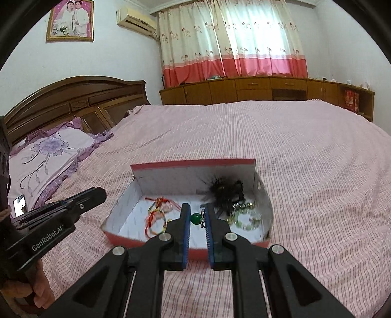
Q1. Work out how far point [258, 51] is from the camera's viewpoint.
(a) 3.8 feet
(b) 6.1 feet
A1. b

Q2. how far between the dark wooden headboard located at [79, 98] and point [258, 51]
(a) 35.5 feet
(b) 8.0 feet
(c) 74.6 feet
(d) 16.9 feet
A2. b

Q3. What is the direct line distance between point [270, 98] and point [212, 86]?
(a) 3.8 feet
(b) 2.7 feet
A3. b

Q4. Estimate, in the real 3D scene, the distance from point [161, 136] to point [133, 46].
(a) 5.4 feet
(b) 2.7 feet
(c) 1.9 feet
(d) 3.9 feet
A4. a

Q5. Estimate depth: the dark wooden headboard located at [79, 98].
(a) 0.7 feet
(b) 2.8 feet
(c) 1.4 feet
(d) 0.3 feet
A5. b

